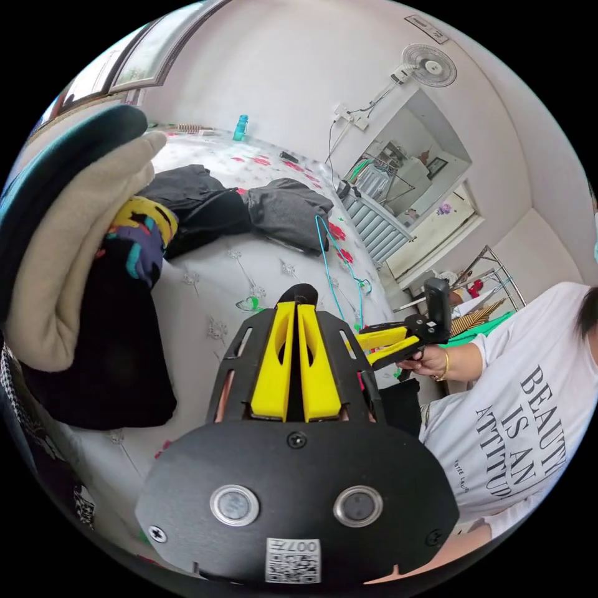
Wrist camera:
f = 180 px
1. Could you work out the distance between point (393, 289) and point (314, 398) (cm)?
349.6
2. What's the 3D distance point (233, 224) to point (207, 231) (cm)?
7.2
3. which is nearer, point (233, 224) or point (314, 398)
point (314, 398)
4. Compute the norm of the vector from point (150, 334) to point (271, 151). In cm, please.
168.9
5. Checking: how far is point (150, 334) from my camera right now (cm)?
15.7
